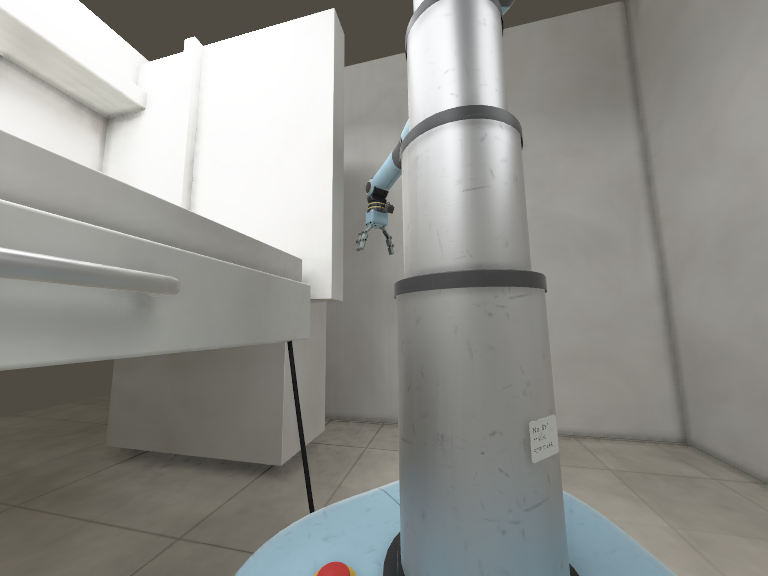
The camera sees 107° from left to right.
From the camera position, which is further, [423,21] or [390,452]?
[390,452]

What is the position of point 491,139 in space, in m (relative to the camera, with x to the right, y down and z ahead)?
(0.105, -0.146, 0.280)

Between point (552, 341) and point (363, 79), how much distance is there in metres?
1.902

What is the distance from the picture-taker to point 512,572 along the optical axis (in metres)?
0.220

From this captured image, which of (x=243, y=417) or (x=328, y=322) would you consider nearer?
(x=243, y=417)

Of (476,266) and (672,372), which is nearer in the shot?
(476,266)

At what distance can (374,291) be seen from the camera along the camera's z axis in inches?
64.10

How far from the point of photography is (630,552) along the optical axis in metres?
0.321

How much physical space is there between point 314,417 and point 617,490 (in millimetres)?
1066

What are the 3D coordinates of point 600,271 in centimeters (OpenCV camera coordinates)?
(104.2, -7.9, 137.3)

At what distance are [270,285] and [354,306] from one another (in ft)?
3.282

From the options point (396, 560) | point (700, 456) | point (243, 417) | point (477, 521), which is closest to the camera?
point (477, 521)

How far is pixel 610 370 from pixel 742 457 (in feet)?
1.422

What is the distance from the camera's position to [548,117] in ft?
4.986

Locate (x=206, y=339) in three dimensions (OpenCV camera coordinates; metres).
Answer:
(-0.299, 0.087, 0.480)

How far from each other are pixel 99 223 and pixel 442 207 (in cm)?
43.0

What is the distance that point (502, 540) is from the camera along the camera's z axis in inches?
8.76

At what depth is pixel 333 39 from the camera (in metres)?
1.006

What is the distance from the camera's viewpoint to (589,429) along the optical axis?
51.36 inches

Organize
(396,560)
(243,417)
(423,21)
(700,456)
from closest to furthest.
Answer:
1. (396,560)
2. (423,21)
3. (243,417)
4. (700,456)

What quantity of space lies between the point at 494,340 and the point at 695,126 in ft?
5.122

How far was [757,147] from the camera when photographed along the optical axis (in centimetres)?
89.0

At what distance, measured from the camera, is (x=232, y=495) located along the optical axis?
886 mm
